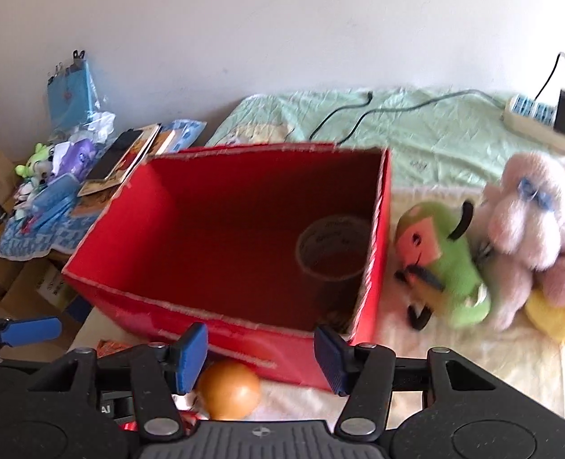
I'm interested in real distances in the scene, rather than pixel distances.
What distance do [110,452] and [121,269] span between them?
364mm

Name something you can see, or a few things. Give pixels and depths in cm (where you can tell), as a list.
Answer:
- power strip (541,123)
- open red cardboard box (218,329): 22.5 cm
- orange ball (229,390): 25.3 cm

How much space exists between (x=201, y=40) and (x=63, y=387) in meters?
0.77

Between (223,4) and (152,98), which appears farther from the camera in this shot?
(152,98)

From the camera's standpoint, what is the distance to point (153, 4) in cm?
60.2

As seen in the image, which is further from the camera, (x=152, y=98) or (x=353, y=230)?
(x=152, y=98)

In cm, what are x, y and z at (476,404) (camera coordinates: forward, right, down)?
(5.7, 4.3, 3.7)

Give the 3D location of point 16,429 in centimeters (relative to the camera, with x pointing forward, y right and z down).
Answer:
(3.9, -5.0, 3.7)

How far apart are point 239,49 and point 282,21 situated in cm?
12.3

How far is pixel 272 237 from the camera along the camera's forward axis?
0.42 metres

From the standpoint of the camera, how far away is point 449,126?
19.63 inches

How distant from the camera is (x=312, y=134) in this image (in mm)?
566

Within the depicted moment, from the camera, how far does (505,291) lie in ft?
0.78

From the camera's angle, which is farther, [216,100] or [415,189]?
[216,100]

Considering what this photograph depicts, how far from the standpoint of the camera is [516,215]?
0.736 ft

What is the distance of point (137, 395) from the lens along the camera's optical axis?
0.203 ft

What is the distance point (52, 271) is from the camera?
1.20m

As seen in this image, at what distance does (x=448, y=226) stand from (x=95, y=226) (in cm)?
35.8
